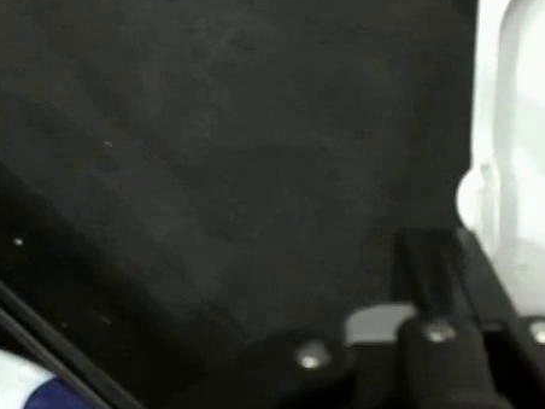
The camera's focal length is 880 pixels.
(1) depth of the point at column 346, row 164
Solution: Looks like 23 centimeters.
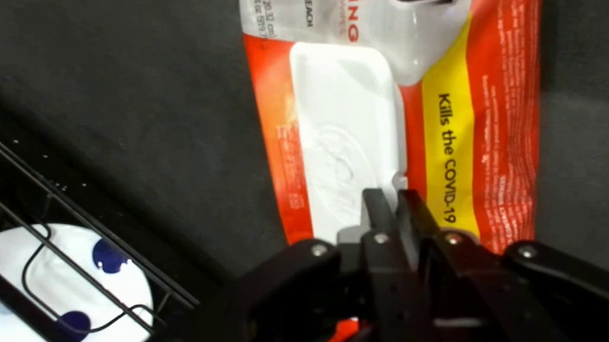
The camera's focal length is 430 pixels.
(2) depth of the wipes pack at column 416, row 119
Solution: Looks like 17 centimeters.
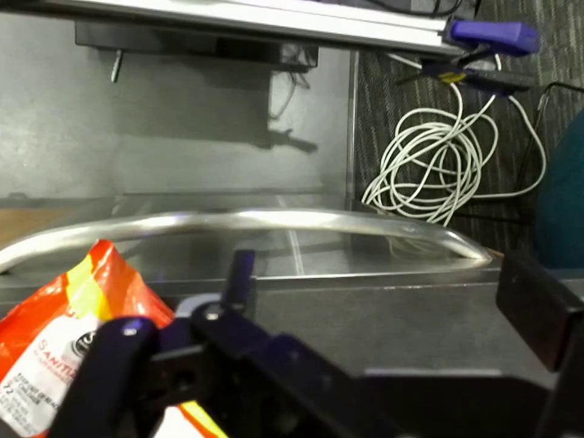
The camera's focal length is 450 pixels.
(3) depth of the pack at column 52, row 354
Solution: Looks like 32 centimeters.
